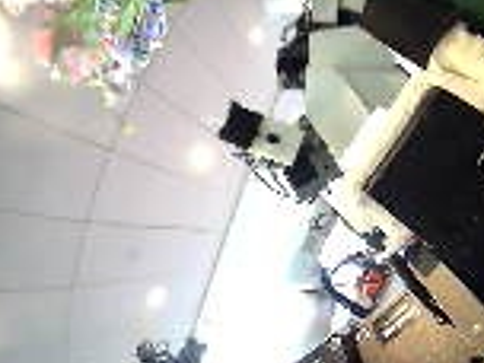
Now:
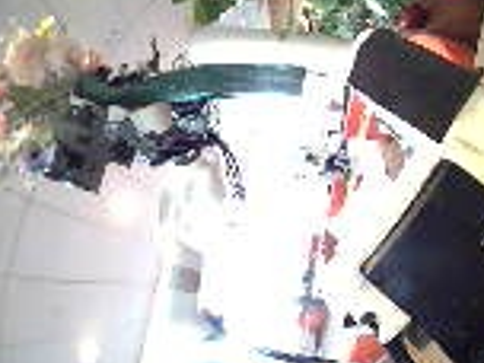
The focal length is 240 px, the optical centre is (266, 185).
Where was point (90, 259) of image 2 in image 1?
[167, 205]
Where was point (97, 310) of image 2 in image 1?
[170, 253]
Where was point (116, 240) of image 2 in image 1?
[191, 187]
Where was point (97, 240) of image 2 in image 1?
[173, 187]
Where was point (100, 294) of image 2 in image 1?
[174, 238]
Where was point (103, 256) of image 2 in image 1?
[179, 202]
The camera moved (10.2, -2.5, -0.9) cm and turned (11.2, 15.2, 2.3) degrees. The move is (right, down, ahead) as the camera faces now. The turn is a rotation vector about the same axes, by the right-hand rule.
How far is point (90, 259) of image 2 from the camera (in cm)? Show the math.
Match in image 1: (167, 205)
Lens distortion: too large to triangulate
Depth by eye ≈ 166.2 cm
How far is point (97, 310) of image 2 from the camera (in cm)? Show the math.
Match in image 1: (170, 253)
Lens distortion: too large to triangulate
Depth by eye ≈ 171.3 cm
